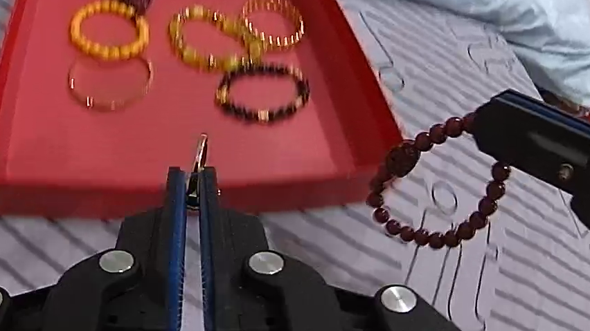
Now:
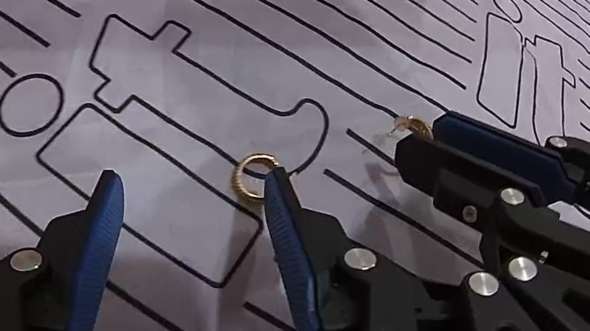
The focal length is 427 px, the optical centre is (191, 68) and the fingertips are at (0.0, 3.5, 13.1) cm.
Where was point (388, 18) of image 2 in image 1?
[337, 240]
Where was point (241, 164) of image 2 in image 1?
out of view
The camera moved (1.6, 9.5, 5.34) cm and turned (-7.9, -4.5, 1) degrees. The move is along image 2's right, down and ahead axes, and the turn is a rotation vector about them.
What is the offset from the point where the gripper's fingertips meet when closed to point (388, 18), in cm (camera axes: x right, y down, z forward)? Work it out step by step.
Same point in image 1: (337, 240)
Lens distortion: too large to triangulate
Depth by eye ≈ 19.0 cm
Right of the camera ≈ 9.5 cm
Down from the camera ≈ -2.4 cm
Offset = (right, down, depth) − fingertips = (9.5, -2.4, 19.0) − (0.0, 3.5, 13.1) = (9.5, -5.9, 5.9) cm
Is that point where the fingertips would close? no
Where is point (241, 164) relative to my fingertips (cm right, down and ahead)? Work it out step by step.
Same point in image 1: out of view, so can't triangulate
Depth by eye ≈ 14.1 cm
Right of the camera = (x − centre x) × depth ÷ focal length = (241 − 191) × 14.1 ÷ 427 = 1.7 cm
Down from the camera = (y − centre y) × depth ÷ focal length = (164 − 68) × 14.1 ÷ 427 = 3.2 cm
Offset = (right, down, depth) − fingertips = (1.7, 3.2, 14.1) − (0.0, 3.5, 13.1) = (1.7, -0.3, 1.0) cm
Is that point where the fingertips would close? maybe
